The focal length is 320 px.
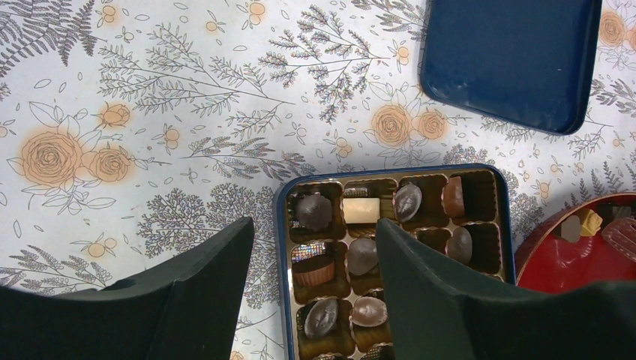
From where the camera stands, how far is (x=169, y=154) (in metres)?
0.259

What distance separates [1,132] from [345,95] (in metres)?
0.267

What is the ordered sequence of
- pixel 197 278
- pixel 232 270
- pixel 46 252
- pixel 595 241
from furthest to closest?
pixel 595 241, pixel 46 252, pixel 232 270, pixel 197 278

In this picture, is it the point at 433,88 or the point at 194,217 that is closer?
the point at 194,217

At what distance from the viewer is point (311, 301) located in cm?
23.4

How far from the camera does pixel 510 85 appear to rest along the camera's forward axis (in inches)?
12.75

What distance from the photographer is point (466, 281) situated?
0.254 ft

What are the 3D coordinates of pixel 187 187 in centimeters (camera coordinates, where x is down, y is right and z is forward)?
(0.4, -10.7, 26.1)

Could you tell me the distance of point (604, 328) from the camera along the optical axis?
36 mm

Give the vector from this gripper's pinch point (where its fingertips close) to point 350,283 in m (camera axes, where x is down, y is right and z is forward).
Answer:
(0.058, 0.026, 0.100)

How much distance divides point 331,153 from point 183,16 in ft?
0.549

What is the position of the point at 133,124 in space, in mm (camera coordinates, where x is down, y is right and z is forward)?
(-47, -148, 254)

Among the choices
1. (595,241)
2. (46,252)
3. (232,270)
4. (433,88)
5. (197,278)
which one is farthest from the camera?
(595,241)

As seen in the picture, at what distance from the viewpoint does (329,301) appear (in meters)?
0.257

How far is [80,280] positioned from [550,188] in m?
0.438

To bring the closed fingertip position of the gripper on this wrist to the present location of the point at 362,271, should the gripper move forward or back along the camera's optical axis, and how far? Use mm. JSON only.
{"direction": "forward", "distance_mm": 109}

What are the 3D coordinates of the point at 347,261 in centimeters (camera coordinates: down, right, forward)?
(6.1, 2.2, 25.1)

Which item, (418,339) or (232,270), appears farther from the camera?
(232,270)

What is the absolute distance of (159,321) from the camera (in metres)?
0.064

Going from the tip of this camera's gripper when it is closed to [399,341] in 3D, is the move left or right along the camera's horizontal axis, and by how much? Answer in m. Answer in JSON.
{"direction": "right", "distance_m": 0.030}

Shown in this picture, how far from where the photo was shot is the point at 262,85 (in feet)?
0.905

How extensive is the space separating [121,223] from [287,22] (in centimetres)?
21.7

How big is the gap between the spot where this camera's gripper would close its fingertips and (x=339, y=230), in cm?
10.6

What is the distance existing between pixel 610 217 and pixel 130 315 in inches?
17.06

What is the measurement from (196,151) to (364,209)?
5.75 inches

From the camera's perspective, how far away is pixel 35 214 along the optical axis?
239mm

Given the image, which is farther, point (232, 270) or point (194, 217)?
point (194, 217)
